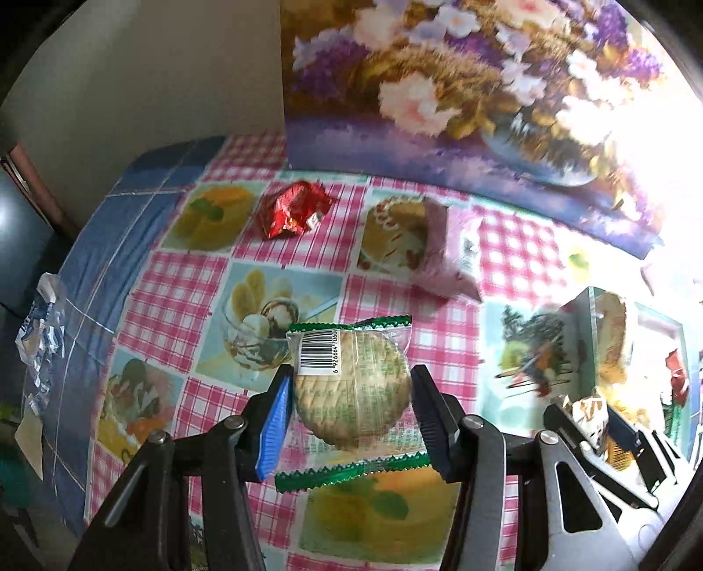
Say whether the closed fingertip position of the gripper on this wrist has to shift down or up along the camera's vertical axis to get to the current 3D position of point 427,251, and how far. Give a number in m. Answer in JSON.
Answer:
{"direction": "up", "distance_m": 0.078}

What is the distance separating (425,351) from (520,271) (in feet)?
0.456

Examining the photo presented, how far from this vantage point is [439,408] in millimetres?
81

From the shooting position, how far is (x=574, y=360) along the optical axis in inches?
7.69

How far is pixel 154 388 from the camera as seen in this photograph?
198mm

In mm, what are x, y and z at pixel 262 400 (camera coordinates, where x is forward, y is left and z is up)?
(87, 31, -35)

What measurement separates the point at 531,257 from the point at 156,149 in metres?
0.704

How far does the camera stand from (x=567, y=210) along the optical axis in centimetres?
25.3

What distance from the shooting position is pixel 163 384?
0.200 m

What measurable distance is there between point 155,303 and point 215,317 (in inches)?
3.46

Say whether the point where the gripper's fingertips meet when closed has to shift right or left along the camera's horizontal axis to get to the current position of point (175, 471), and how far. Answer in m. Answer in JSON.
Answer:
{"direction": "left", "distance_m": 0.051}

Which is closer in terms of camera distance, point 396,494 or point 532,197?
point 396,494

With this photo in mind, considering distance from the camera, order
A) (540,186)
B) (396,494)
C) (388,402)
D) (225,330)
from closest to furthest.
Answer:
(388,402)
(396,494)
(225,330)
(540,186)

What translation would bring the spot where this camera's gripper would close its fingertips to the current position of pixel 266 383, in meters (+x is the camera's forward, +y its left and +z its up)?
(0.072, 0.067, -0.031)

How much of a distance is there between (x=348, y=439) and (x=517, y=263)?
248 millimetres

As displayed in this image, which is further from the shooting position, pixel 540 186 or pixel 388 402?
pixel 540 186

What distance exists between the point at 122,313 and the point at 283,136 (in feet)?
1.112

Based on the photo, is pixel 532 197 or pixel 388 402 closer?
pixel 388 402

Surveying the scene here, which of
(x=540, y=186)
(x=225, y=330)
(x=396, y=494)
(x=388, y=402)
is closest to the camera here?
(x=388, y=402)

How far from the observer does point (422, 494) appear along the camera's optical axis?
16.0 cm

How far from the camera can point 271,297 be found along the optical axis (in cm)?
23.6

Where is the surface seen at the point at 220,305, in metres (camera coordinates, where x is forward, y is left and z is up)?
(0.234, 0.122, -0.003)

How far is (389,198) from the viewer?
0.928 feet

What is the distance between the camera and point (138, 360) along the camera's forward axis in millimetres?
210

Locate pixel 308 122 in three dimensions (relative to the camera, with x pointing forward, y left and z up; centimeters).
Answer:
(26.1, 4.9, 20.8)

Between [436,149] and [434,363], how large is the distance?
9.01 inches

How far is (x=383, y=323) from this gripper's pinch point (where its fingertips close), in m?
0.029
